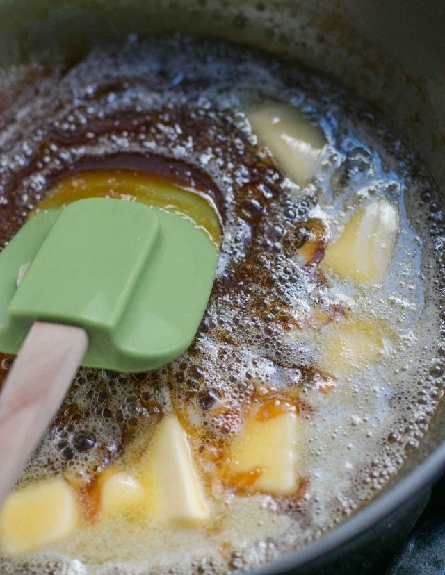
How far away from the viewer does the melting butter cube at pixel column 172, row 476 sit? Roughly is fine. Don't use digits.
twenty-six centimetres
